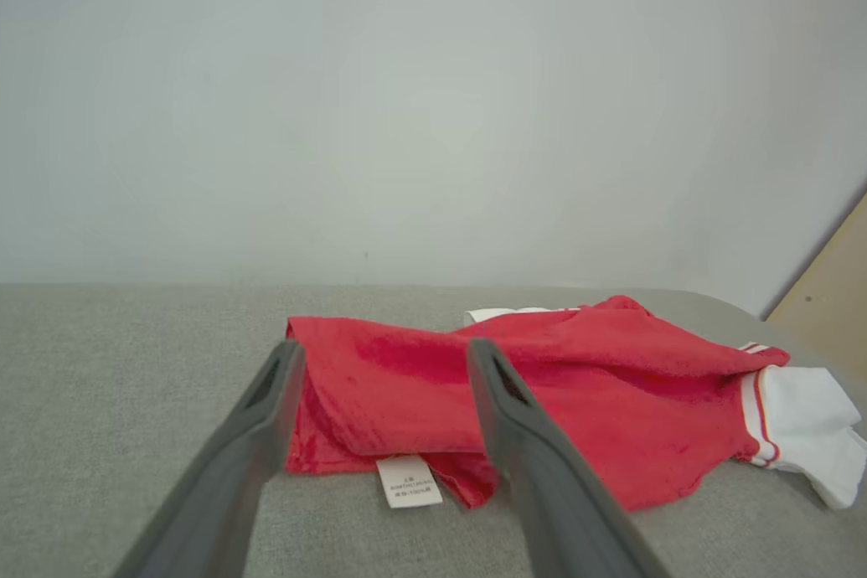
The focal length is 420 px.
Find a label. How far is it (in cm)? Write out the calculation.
Pixel: (409, 481)
Endpoints: (381, 487), (433, 477)
Apparent size = √((433 − 381)² + (487 − 477)²) = 53 px
Actual size ≈ 2.7 cm
Depth = focal length × actual size ÷ apparent size = 420 × 2.7 ÷ 53 = 21.4 cm
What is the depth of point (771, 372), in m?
0.31
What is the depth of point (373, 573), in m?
0.17
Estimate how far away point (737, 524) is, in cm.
22.0
